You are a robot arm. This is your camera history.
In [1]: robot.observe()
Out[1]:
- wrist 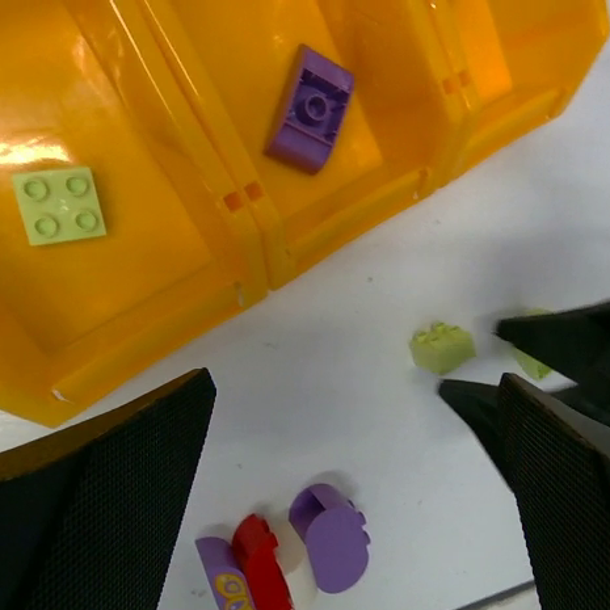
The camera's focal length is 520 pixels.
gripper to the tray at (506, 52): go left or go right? right
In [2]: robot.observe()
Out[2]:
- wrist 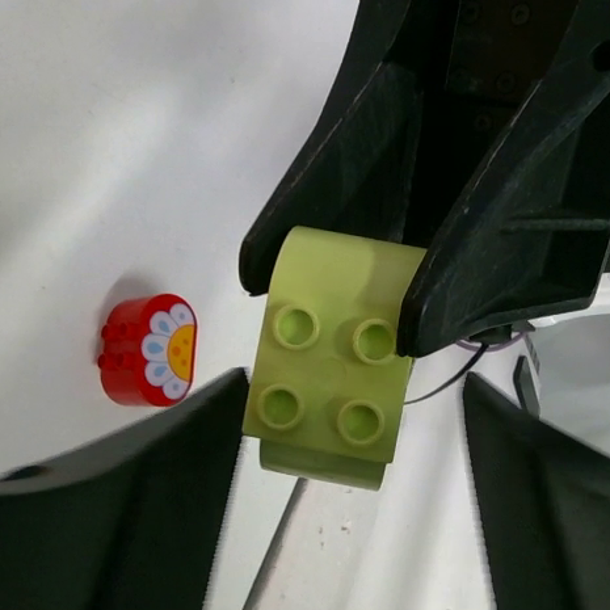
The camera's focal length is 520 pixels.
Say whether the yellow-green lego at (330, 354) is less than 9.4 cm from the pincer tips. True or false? true
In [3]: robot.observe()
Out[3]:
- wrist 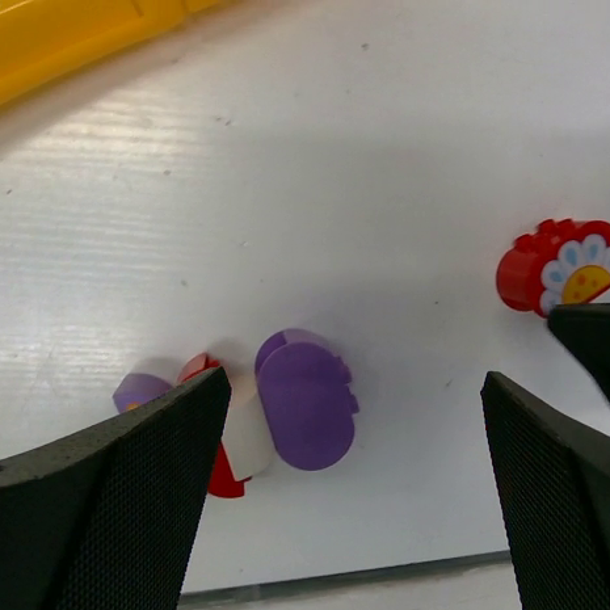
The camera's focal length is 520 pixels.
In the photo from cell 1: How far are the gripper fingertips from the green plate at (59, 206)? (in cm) 16.8
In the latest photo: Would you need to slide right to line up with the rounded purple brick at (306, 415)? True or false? false
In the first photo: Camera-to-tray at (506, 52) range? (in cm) 34.8
